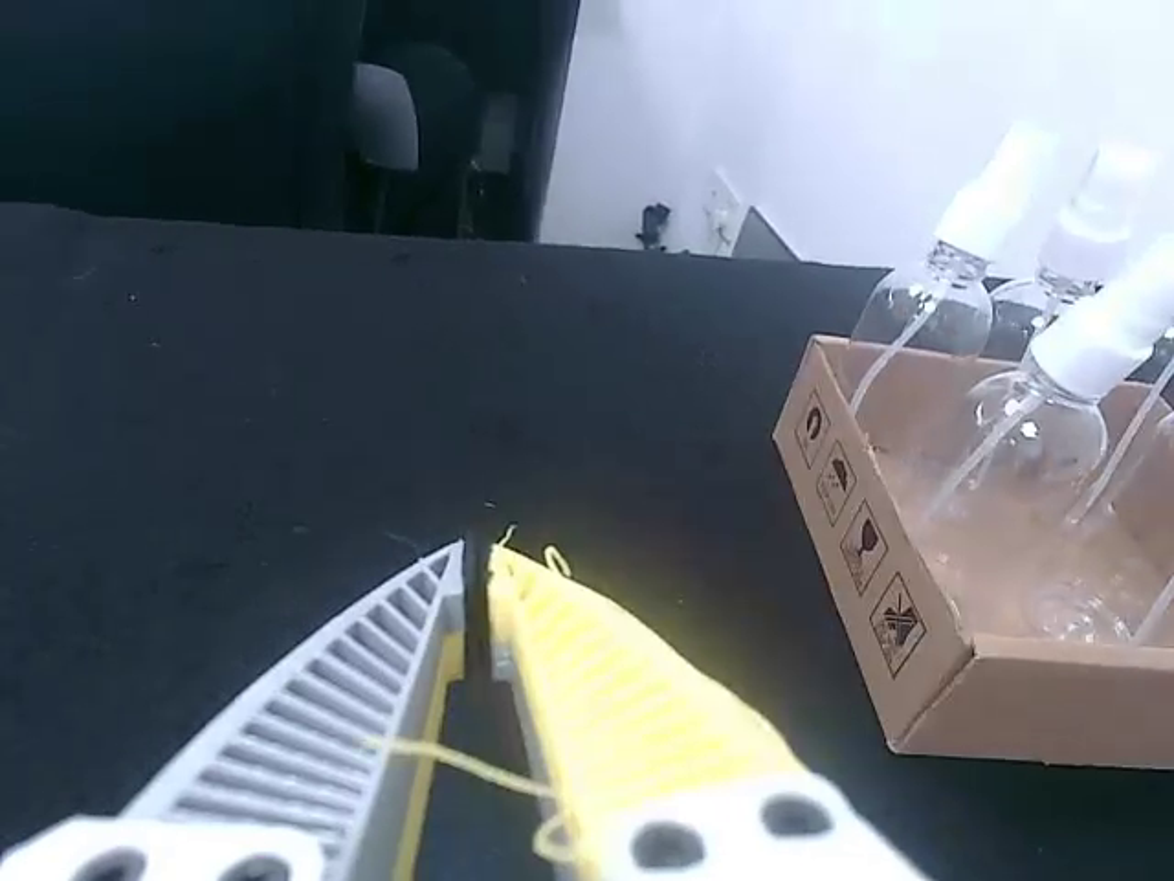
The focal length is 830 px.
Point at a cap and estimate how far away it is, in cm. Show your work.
Pixel: (993, 202)
Endpoints: (979, 176), (1027, 207)
Size in the image = sqrt((1027 - 979)^2 + (207 - 176)^2) = 57 px
Real size: about 1.7 cm
Distance from the camera = focal length * real size / size in the image = 830 * 1.7 / 57 = 24.8 cm
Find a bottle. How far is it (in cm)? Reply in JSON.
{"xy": [1086, 243], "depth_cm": 26.1}
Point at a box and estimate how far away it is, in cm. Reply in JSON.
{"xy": [956, 689], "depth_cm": 23.5}
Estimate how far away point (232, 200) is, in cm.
70.1
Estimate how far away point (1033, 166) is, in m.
0.250
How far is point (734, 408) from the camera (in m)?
0.394
